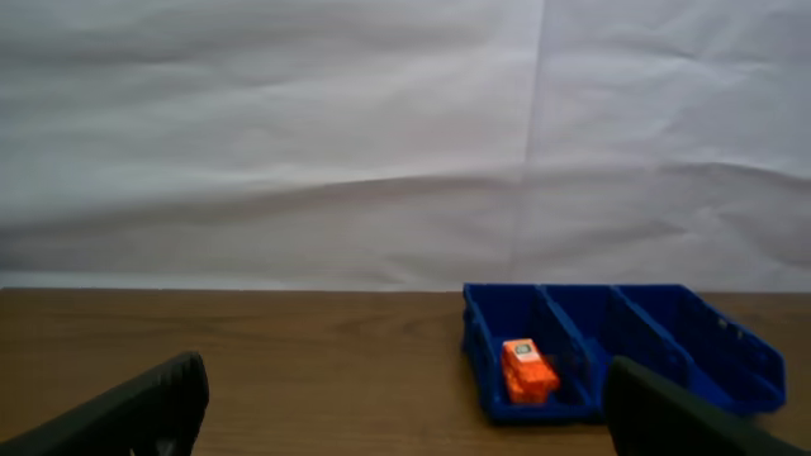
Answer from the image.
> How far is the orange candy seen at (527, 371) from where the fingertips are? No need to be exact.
370 millimetres.
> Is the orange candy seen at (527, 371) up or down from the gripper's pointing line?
Down.
